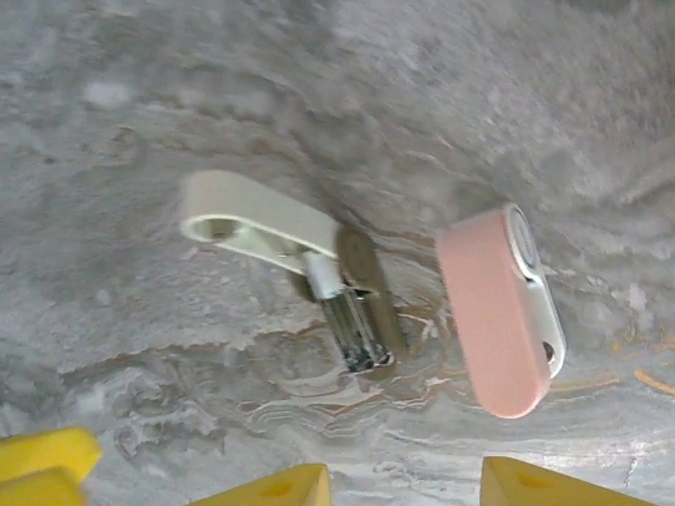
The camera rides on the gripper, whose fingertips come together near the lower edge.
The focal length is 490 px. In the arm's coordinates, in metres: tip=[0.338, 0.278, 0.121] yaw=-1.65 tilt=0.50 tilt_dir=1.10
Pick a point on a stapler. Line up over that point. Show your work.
Stapler: pixel (498, 313)
Spot straight below the gripper: (500, 365)
Offset right in the picture ~ -0.001 m
Offset up in the picture ~ 0.016 m
Picture right, in the arm's axes = (cos(yaw), sin(yaw)) = (cos(-1.65), sin(-1.65)) = (-0.079, -0.997)
Picture up, in the arm's axes = (-sin(yaw), cos(yaw)) = (0.997, -0.079)
Move = offset right * picture right + offset up * picture up = -0.001 * (-0.079, -0.997) + 0.016 * (0.997, -0.079) = (0.016, 0.000) m
Target = tip + move = (0.338, 0.278) + (0.016, 0.000) = (0.354, 0.278) m
Length of the move = sqrt(0.016**2 + 0.000**2) = 0.016 m
Already lined up (within 0.02 m)? 0.016 < 0.02, so yes
